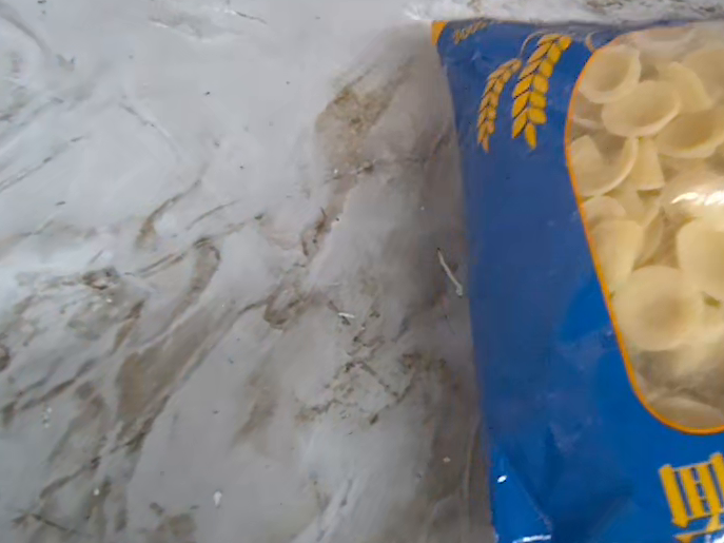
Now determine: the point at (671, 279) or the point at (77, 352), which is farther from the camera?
point at (77, 352)
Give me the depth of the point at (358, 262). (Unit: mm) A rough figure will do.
266
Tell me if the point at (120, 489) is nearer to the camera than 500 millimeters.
yes
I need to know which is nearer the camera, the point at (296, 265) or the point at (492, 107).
point at (492, 107)
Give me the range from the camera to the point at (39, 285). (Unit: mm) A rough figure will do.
248
